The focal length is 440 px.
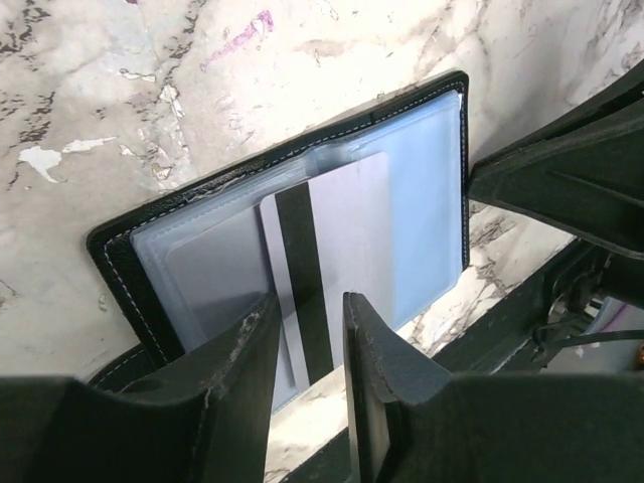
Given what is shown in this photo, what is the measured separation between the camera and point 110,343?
0.132 m

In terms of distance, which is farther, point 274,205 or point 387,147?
point 387,147

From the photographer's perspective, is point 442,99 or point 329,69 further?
point 442,99

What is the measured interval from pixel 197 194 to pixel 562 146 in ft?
0.477

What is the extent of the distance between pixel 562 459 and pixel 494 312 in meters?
0.280

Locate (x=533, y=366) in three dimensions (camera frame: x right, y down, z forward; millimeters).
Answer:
(183, 108, 368)

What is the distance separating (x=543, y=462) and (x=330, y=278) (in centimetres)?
13.9

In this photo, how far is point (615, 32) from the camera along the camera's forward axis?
258 millimetres

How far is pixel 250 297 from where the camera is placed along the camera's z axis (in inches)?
5.88

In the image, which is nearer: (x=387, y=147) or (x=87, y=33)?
(x=87, y=33)

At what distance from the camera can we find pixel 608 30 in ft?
0.825

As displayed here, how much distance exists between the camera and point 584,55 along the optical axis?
0.245m

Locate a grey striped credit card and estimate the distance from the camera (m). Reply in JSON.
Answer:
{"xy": [346, 231], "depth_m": 0.166}

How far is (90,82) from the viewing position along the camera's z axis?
106 mm

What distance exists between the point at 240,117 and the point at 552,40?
0.592 ft

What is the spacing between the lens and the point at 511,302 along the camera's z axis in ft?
0.989

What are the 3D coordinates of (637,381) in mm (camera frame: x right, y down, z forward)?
(25, 11, 34)

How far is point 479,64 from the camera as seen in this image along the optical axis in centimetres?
19.1
